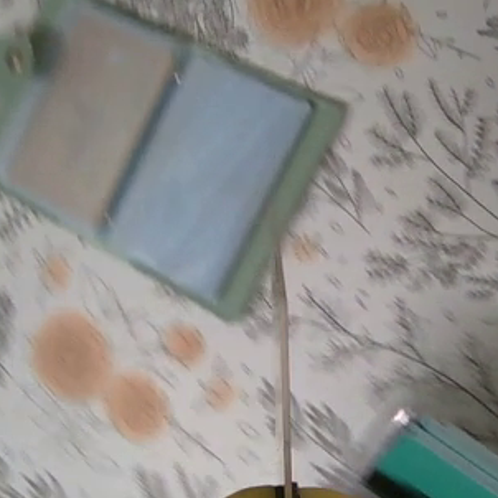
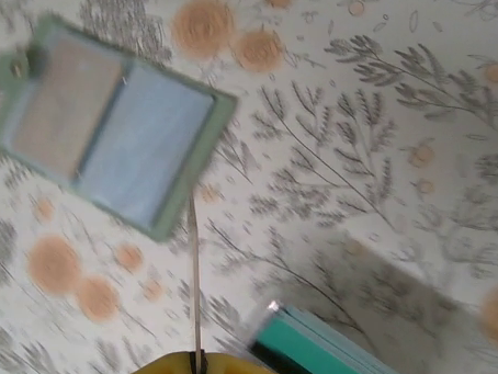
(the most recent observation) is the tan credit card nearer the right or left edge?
left
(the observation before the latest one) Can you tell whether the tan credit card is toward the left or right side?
left
